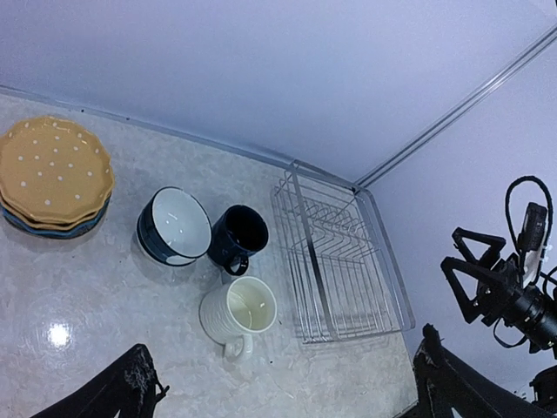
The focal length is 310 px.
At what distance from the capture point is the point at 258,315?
0.493 m

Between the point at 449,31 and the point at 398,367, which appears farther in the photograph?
the point at 398,367

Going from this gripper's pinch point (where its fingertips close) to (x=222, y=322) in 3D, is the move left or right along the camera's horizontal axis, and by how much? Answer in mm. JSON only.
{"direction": "left", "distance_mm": 85}

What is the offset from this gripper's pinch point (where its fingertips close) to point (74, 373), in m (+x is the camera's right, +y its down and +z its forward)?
(-0.269, 0.162, 0.205)

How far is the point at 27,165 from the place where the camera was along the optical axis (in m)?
0.325

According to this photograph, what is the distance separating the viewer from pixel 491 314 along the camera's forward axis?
281 mm

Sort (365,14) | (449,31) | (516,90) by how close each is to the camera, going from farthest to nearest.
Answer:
(516,90)
(449,31)
(365,14)

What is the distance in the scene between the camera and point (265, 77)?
60.5cm

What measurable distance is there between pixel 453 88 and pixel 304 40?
494mm

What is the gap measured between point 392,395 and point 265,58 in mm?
831

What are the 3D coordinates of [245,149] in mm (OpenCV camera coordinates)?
(-89, -159, 798)

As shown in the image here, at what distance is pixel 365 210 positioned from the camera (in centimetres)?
102.3

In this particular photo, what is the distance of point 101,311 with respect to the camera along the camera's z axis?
1.215 ft

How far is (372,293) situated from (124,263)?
2.095 ft

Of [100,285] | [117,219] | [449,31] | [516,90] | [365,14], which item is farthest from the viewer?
[516,90]

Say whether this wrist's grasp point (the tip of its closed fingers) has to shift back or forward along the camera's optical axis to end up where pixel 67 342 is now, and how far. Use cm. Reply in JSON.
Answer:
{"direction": "forward", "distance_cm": 22.1}

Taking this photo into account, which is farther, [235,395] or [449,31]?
[449,31]

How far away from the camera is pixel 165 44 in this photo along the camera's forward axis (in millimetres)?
477

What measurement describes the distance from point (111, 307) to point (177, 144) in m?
0.379

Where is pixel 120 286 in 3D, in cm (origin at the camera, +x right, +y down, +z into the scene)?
(-23.8, 11.4, 40.9)

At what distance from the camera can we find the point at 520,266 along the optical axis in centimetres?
27.9

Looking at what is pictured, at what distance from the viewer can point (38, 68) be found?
41.6 cm

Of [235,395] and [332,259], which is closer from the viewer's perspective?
[235,395]

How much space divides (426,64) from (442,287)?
0.624 meters

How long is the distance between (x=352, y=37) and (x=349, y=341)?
2.175ft

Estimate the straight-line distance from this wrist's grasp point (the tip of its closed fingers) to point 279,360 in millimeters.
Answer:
476

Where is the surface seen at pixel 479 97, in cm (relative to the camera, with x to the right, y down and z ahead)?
(61.4, -34.2, 76.2)
